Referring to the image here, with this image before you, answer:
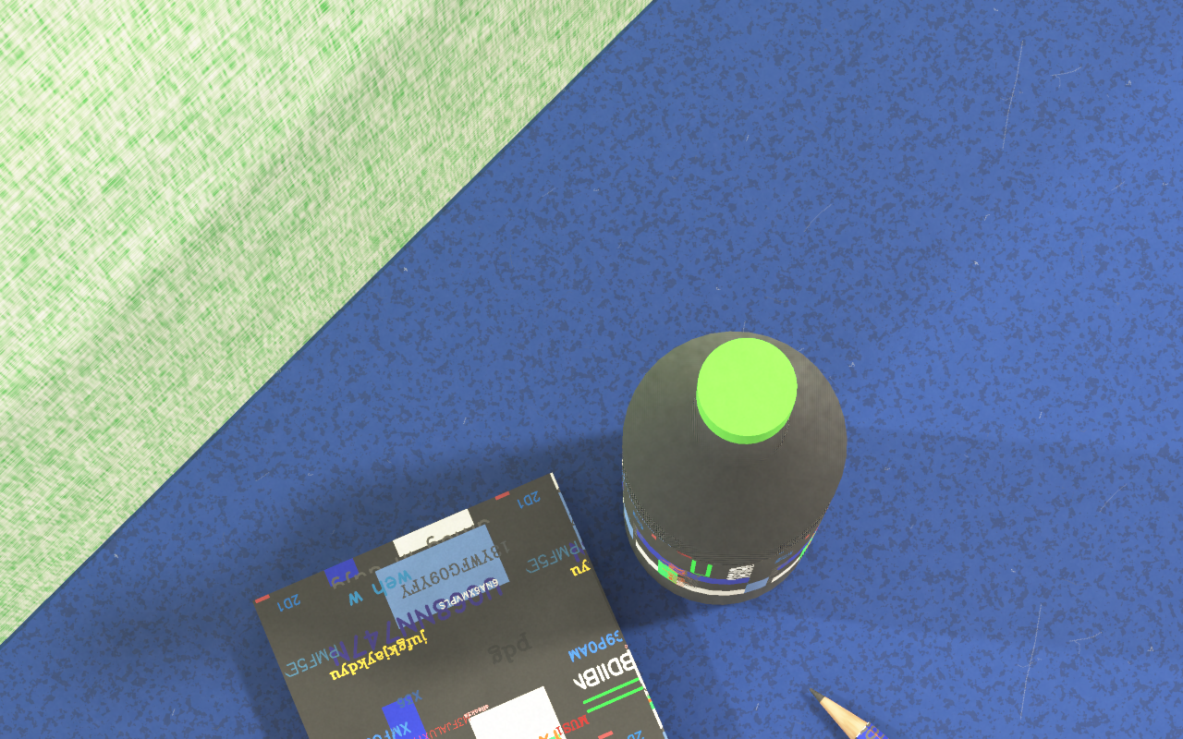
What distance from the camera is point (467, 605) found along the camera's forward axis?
1.21 metres

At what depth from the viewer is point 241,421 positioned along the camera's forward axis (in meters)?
1.24

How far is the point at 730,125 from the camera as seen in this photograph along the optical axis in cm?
125.9

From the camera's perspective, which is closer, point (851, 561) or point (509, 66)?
point (851, 561)

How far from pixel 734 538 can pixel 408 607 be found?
211 mm

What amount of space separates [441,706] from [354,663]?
0.04 metres

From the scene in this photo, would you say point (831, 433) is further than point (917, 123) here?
No

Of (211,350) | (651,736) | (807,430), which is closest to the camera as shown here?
(807,430)

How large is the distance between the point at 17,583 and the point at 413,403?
69.1 cm

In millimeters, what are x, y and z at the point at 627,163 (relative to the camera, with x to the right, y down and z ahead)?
(14, -83, 1257)

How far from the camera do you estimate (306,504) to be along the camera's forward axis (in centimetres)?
123.5

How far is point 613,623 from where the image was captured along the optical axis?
1.20 m

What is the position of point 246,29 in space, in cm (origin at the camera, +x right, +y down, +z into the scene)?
(-15.5, -15.3, 139.7)

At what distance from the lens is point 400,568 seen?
3.964ft

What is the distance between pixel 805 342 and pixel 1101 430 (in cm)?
12.2

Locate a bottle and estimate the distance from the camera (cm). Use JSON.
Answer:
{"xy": [729, 465], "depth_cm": 99.4}

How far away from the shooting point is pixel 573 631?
1.20 meters

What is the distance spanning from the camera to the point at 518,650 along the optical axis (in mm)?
1202
